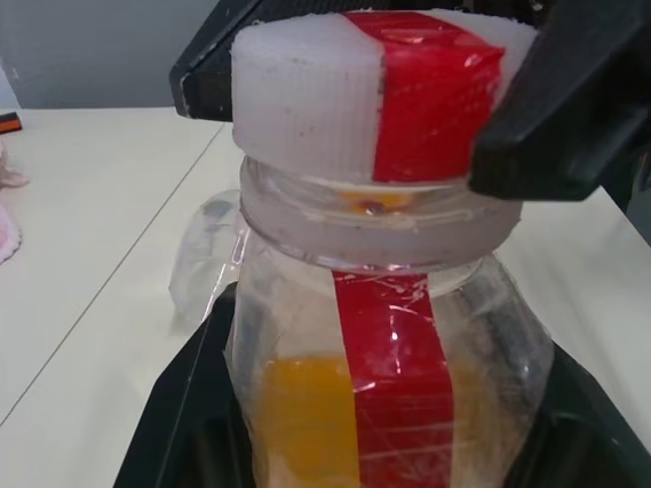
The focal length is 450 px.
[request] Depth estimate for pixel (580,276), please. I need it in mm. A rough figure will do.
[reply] ~317 millimeters
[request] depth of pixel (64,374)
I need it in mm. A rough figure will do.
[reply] ~269 millimeters
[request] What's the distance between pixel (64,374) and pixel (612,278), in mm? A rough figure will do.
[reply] ~366 millimeters
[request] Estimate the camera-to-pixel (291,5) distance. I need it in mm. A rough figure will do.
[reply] ~70 millimeters
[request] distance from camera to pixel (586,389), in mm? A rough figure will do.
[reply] ~64 millimeters
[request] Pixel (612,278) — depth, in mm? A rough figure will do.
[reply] ~314 millimeters
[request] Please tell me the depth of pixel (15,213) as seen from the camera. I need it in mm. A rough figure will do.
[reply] ~426 millimeters
